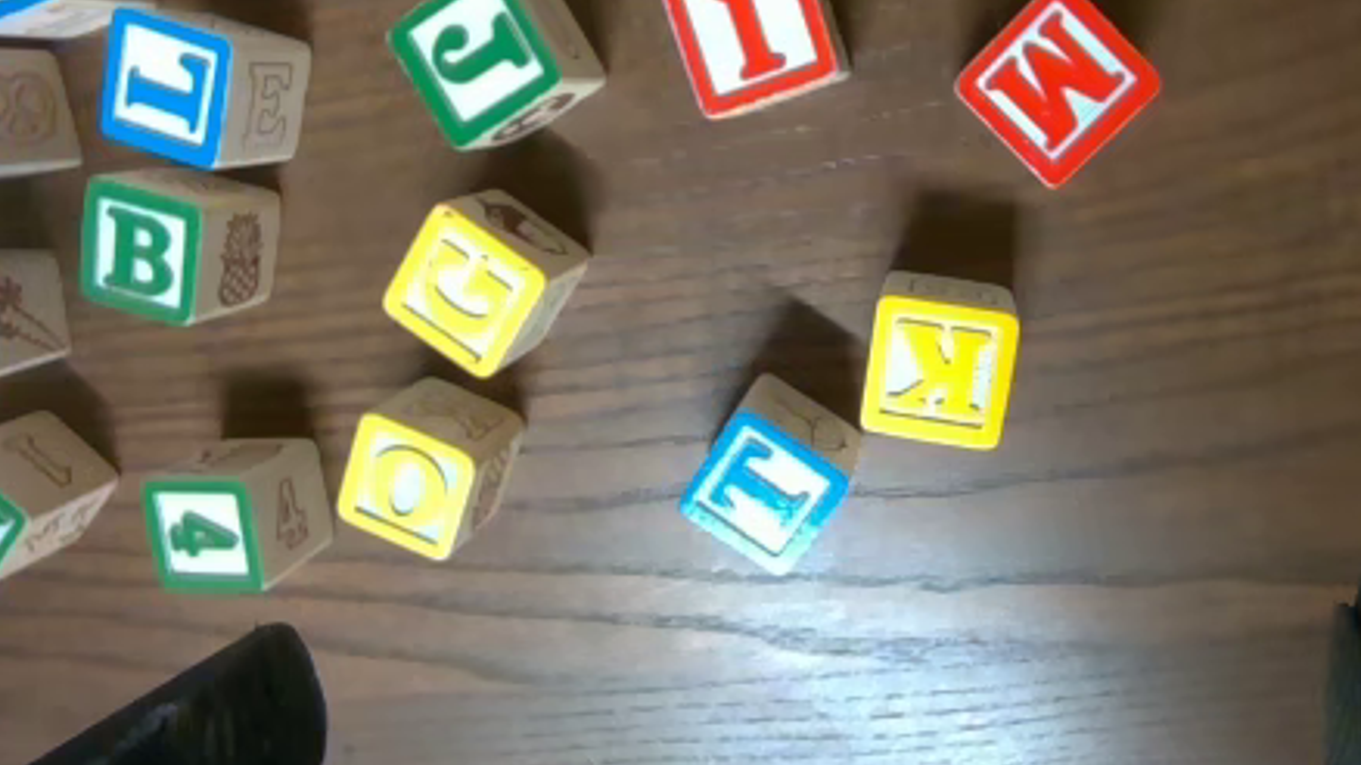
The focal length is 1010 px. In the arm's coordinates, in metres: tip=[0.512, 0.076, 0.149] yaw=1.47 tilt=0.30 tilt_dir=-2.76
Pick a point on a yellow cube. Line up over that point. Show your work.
Yellow cube: pixel (946, 321)
Where the gripper would land: (885, 383)
Gap right in the image ≈ 0.012 m
Gap up in the image ≈ 0.014 m
Image right, in the arm's axes = (cos(yaw), sin(yaw)) = (cos(1.47), sin(1.47)) = (0.101, 0.995)
Image up, in the arm's axes = (-sin(yaw), cos(yaw)) = (-0.995, 0.101)
Move = gap right × image right + gap up × image up = 0.012 × (0.101, 0.995) + 0.014 × (-0.995, 0.101) = (-0.013, 0.013) m
Target = tip + move = (0.512, 0.076) + (-0.013, 0.013) = (0.499, 0.089) m
Distance to move = √((-0.013)² + 0.013²) = 0.018 m
Lined up before moving (within 0.02 m)? 0.018 < 0.02, so yes
